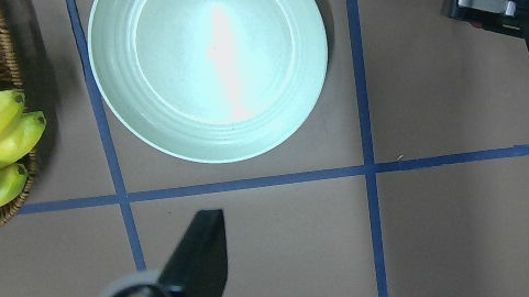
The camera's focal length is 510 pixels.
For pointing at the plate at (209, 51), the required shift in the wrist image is up.
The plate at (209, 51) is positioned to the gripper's left.
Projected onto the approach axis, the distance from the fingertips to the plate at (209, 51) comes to 294 millimetres.
